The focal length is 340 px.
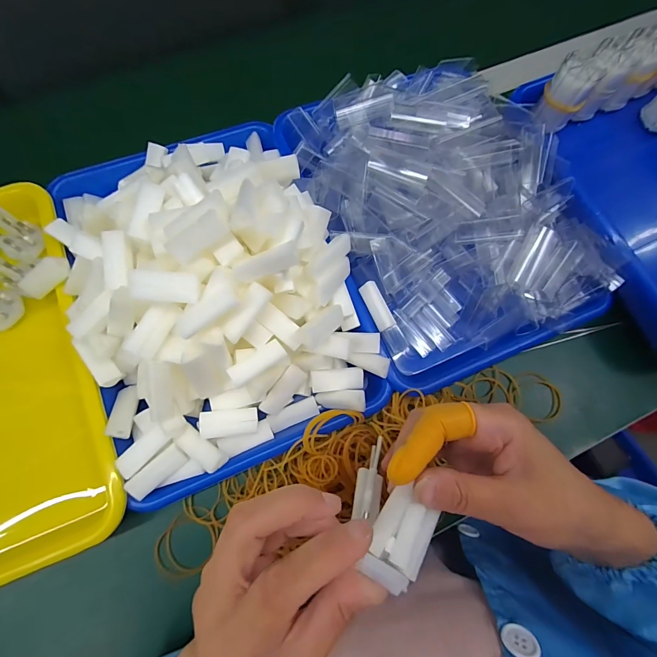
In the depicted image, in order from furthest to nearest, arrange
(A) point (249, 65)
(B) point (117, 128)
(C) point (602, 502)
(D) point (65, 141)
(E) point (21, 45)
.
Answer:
1. (A) point (249, 65)
2. (B) point (117, 128)
3. (D) point (65, 141)
4. (E) point (21, 45)
5. (C) point (602, 502)

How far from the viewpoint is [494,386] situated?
335 millimetres

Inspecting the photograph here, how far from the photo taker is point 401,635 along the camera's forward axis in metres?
0.219

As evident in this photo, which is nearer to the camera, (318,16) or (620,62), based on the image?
(620,62)

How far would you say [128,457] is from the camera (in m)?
0.270

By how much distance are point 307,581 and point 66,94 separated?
6.017ft

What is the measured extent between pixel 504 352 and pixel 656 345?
0.156 m

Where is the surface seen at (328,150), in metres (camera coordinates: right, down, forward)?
(0.000, -0.184, 0.352)

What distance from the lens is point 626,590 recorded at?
0.676ft

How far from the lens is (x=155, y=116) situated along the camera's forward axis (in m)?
1.615

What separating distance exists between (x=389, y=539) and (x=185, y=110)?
2.090 meters

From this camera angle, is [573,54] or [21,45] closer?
[573,54]

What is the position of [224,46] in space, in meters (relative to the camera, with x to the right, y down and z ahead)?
(-0.497, -1.341, 1.627)

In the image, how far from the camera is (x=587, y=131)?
0.454 m

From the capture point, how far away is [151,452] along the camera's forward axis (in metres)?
0.275

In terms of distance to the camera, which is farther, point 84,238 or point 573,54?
point 573,54

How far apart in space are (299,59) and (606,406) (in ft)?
6.609

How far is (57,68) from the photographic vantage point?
4.079 feet

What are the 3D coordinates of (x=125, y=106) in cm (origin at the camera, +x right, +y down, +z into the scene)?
(-89.2, -97.1, 149.7)

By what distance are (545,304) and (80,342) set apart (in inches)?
15.95

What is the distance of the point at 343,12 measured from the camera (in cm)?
157.3

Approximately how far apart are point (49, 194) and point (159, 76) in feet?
5.461

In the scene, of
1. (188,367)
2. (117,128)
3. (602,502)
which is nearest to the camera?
(602,502)
